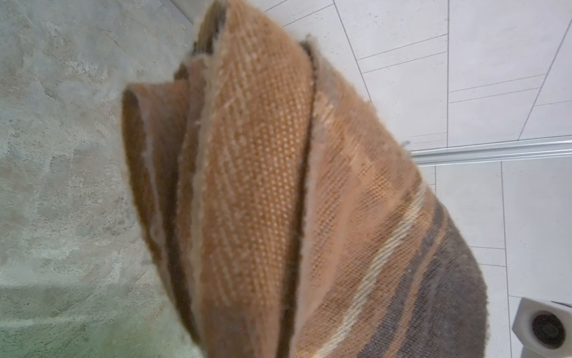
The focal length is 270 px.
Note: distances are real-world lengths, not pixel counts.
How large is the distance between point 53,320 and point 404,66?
23.56 inches

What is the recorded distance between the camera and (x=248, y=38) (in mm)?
70

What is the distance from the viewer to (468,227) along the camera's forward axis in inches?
29.01

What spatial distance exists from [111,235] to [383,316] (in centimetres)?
28.8

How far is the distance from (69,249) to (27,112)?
0.128 metres

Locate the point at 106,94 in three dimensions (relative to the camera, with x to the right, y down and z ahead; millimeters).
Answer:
(-204, -89, 287)

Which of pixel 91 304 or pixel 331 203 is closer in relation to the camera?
pixel 331 203

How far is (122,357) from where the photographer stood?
28.9 centimetres

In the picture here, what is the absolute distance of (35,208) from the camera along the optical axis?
0.224 metres

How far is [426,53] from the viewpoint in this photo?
1.583 feet

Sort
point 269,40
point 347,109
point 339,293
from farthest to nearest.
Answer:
point 339,293
point 347,109
point 269,40

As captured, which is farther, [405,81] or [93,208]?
[405,81]

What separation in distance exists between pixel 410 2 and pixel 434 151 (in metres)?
0.453

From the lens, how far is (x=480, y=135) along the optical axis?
687mm

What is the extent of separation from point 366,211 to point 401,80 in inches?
19.73

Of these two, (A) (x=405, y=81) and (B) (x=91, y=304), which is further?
(A) (x=405, y=81)

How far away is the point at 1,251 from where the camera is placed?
0.658 feet

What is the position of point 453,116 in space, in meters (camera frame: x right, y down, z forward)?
(0.345, -0.122, 0.632)

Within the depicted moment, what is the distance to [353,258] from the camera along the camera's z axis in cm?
11.6

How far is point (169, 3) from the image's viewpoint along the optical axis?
373 millimetres

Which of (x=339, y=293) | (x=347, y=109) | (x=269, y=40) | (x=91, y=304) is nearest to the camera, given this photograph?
(x=269, y=40)

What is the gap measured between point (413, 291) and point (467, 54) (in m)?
0.464

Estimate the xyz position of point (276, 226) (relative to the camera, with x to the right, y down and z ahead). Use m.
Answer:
(-0.003, 0.012, 0.075)
